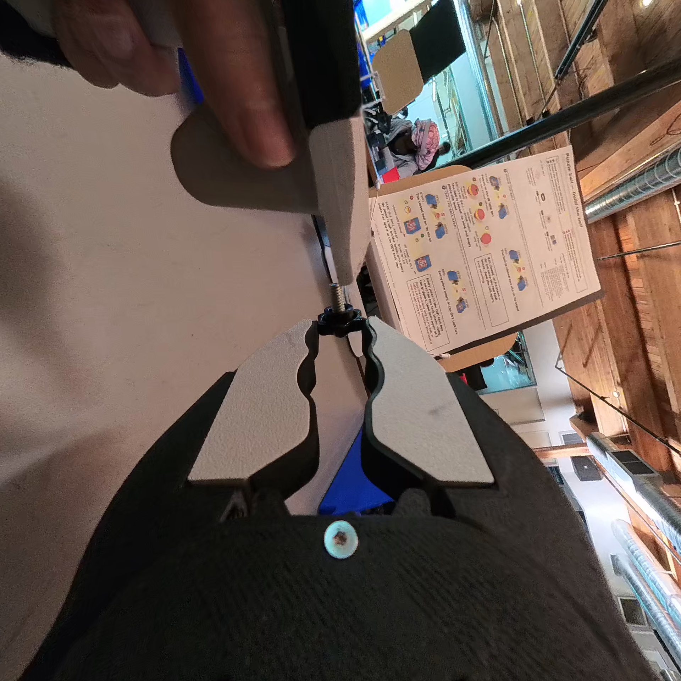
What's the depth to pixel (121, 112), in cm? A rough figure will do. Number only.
22
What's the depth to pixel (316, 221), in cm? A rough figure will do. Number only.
56
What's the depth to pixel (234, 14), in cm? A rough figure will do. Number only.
7
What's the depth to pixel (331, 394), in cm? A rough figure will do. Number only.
42
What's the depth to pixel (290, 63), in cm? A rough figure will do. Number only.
7
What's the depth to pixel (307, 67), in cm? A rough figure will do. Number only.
7
